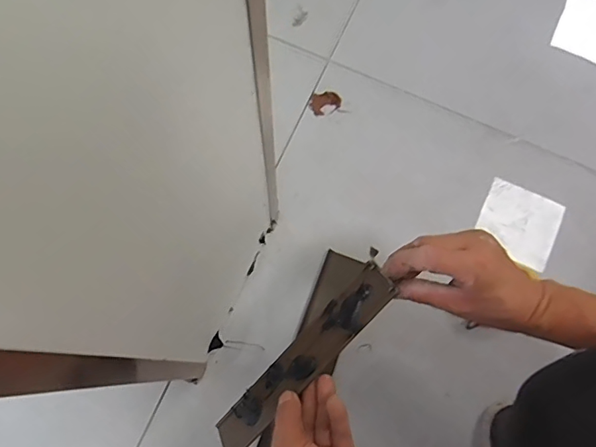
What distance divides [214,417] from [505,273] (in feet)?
1.273

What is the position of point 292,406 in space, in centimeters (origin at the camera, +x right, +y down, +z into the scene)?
(-0.5, 16.4, 42.2)

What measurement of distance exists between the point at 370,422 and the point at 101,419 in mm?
357

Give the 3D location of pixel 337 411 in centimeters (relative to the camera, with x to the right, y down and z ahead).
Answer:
(3.5, 16.5, 41.7)

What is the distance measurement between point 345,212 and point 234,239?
16.0cm

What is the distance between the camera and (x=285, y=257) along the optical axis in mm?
650

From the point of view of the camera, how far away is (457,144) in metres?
0.701

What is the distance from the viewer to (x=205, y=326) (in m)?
0.592

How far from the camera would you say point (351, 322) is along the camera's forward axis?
1.428ft

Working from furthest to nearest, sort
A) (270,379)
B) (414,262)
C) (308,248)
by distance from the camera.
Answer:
1. (308,248)
2. (270,379)
3. (414,262)

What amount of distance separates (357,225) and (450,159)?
0.525 feet

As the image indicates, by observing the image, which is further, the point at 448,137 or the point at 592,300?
the point at 448,137

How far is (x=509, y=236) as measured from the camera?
679mm

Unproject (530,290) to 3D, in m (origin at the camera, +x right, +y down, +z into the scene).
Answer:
(0.191, 0.056, 0.405)

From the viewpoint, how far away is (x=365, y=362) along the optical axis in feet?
2.008

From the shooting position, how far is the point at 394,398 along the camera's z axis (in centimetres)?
60.7

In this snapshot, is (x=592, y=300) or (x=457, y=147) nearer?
(x=592, y=300)

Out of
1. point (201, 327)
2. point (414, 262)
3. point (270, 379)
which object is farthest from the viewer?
point (201, 327)

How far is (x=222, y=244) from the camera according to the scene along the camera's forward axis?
0.602m

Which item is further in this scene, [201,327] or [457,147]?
[457,147]

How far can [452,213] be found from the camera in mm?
664

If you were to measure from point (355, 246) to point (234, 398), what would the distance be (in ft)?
0.830

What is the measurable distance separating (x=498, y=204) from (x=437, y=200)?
0.087 metres
